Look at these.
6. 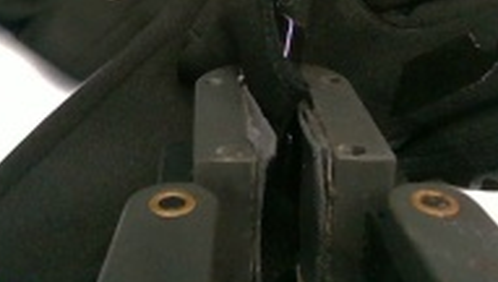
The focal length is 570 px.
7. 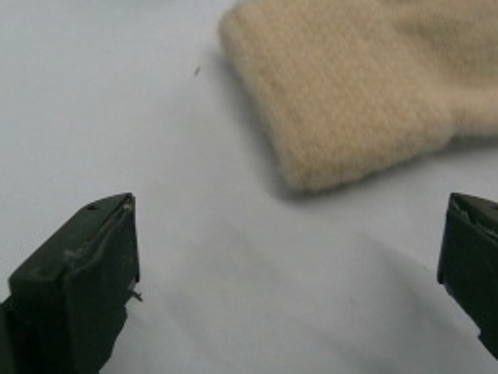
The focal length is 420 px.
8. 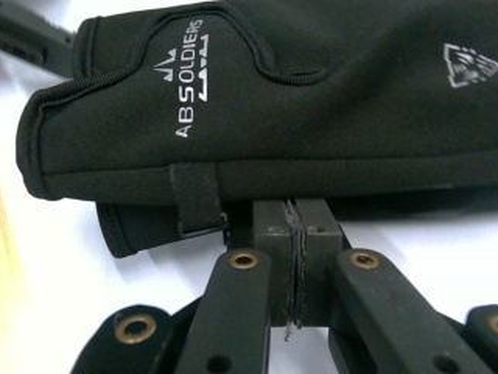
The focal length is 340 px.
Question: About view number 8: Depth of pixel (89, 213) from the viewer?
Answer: Depth: 137 millimeters.

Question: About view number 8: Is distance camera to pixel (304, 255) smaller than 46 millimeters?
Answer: Nope.

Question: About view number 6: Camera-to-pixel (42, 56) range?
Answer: Close to 210 millimeters.

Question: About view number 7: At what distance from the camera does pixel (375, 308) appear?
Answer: Roughly 110 millimeters.

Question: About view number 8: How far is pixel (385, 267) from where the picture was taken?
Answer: Somewhere near 68 millimeters.

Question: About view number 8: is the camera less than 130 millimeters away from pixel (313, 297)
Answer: Yep.

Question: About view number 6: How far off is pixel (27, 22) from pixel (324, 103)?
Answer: I'd say 164 millimeters.

